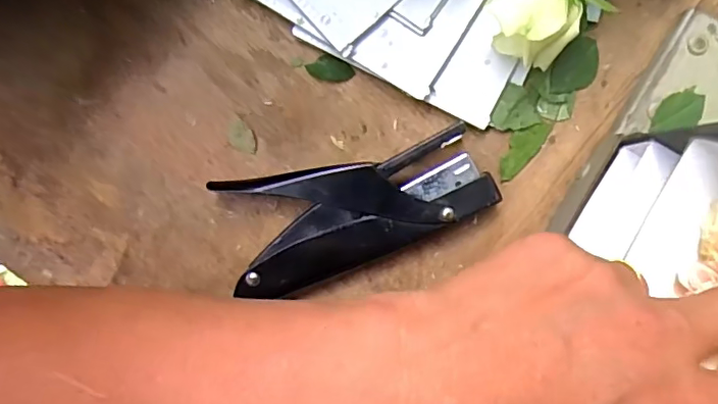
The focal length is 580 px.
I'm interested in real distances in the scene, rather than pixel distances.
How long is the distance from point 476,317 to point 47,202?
270 mm

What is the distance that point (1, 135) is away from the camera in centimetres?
33.5

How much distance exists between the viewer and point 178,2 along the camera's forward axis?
1.091ft

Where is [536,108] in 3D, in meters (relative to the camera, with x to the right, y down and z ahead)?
(0.100, -0.053, 0.325)

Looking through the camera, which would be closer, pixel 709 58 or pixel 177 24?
pixel 709 58

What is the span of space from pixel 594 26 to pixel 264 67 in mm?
187

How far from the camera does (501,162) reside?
0.326 m

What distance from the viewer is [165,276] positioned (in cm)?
33.8

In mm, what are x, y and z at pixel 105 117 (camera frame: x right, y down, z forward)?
(-146, -49, 334)

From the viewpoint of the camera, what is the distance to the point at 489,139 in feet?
1.075

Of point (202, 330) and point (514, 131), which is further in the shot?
point (514, 131)

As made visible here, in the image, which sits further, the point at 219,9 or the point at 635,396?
the point at 219,9

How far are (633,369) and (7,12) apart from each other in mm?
363

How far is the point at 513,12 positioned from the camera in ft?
0.919

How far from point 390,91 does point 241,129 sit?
88mm

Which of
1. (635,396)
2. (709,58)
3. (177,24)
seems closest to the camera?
(635,396)

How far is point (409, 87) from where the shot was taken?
0.316 metres

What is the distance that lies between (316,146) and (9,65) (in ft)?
0.611

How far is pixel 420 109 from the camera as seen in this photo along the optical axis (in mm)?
328

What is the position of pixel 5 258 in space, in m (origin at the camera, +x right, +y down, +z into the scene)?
(-0.206, 0.033, 0.336)

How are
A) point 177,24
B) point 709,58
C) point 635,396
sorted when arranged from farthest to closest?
point 177,24 → point 709,58 → point 635,396

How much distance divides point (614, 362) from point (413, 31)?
0.679 feet

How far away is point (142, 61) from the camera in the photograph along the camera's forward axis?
330 millimetres
